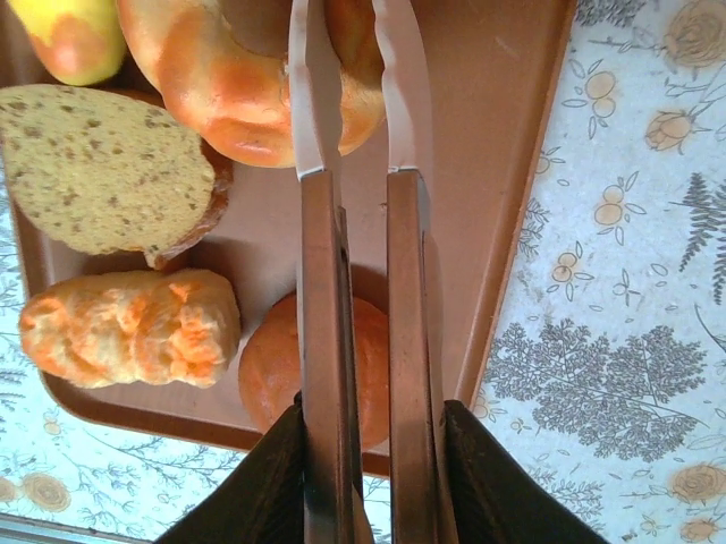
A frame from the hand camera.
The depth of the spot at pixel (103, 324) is 22 cm.
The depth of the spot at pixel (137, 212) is 22 cm.
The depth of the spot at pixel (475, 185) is 22 cm.
